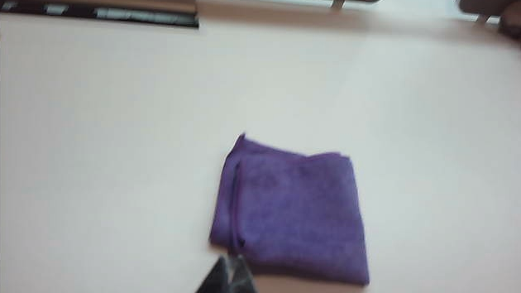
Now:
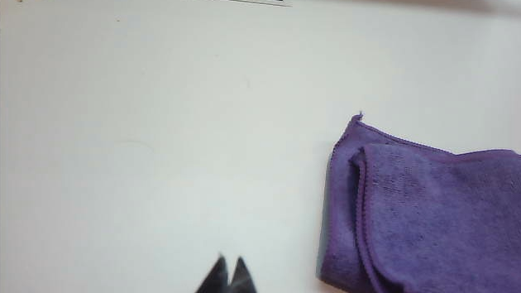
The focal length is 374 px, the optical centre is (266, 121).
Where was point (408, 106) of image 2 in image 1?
[284, 120]
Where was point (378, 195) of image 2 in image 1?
[247, 189]
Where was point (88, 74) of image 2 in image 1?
[44, 110]
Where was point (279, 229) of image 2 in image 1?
[187, 215]
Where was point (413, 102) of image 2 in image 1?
[289, 116]
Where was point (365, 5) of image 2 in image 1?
[267, 29]
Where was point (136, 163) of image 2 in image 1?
[88, 178]
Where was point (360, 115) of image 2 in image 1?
[243, 134]
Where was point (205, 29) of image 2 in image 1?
[134, 61]
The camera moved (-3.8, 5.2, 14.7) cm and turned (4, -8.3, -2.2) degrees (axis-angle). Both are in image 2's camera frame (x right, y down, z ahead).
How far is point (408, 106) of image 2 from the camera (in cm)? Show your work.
In image 1: (284, 120)
Lens distortion: small
Corrected for the turn = (284, 120) rotated by (-4, 8.3, 2.2) degrees = (339, 148)
Shift in x = 339 - 408 = -69 px
Pixels from centre = 339 - 266 = 73 px
Depth = (focal length * move right - pixels from centre * move ahead) / shift = (374 * (-3.8) - 73 * 14.7) / (-69) = (-1421.2 - 1073.1) / (-69) = -2494.3 / (-69) = 36.1 cm
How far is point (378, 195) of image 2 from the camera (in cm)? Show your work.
In image 1: (247, 189)
Lens distortion: small
Corrected for the turn = (247, 189) rotated by (-4, 8.3, 2.2) degrees = (298, 217)
Shift in x = 298 - 378 = -80 px
Pixels from centre = 298 - 266 = 32 px
Depth = (focal length * move right - pixels from centre * move ahead) / shift = (374 * (-3.8) - 32 * 14.7) / (-80) = (-1421.2 - 470.4) / (-80) = -1891.6 / (-80) = 23.6 cm
